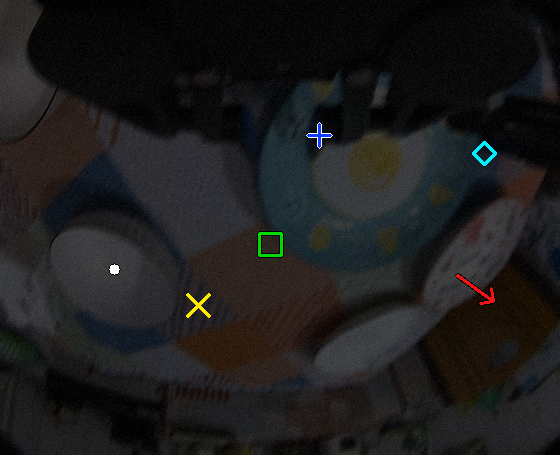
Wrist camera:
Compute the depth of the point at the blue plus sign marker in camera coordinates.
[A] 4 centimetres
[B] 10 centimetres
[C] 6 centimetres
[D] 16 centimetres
[B]
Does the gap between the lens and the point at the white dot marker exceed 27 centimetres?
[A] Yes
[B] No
[B]
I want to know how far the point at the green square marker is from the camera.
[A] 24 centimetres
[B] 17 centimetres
[A]
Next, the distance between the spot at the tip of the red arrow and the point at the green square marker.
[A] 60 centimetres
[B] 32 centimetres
[A]
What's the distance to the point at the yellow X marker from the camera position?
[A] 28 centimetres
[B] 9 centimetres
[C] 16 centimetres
[A]
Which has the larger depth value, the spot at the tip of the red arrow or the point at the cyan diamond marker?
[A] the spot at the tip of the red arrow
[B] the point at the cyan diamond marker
[A]
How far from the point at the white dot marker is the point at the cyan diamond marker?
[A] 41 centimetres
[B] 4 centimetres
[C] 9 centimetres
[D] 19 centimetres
[A]
